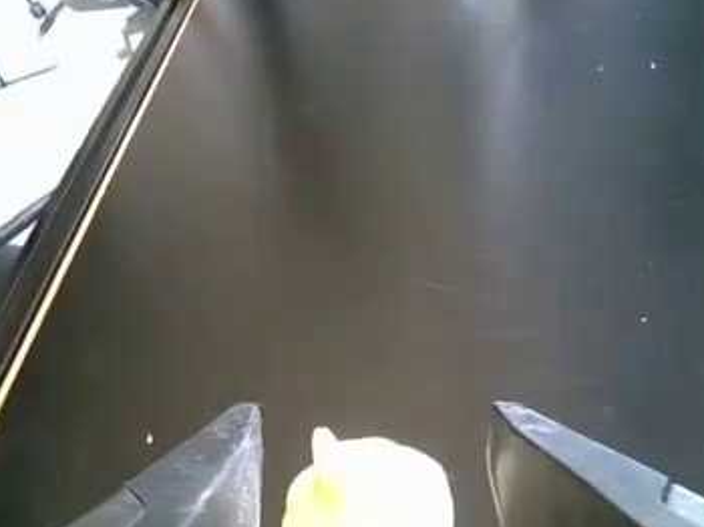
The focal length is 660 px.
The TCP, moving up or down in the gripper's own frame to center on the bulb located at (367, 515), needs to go 0.03 m down.
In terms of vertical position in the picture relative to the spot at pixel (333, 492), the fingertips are further up.
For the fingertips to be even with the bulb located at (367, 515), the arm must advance 0.02 m.
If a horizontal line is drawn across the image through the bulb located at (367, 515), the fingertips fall above it.
